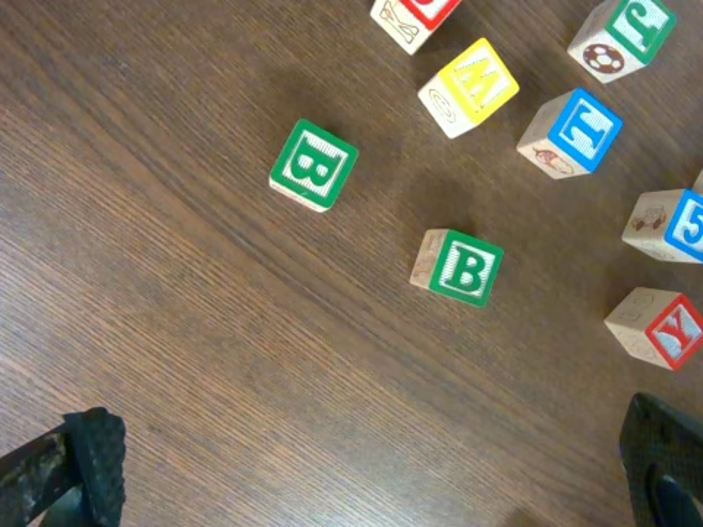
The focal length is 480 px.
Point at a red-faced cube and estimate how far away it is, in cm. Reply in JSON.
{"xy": [658, 327], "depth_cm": 24.1}
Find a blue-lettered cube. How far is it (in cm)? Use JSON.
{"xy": [573, 131], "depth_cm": 22.5}
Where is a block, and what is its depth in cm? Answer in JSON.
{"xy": [472, 87], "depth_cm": 21.6}
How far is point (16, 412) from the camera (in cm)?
21.8
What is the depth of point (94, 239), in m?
0.219
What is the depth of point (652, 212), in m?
0.252
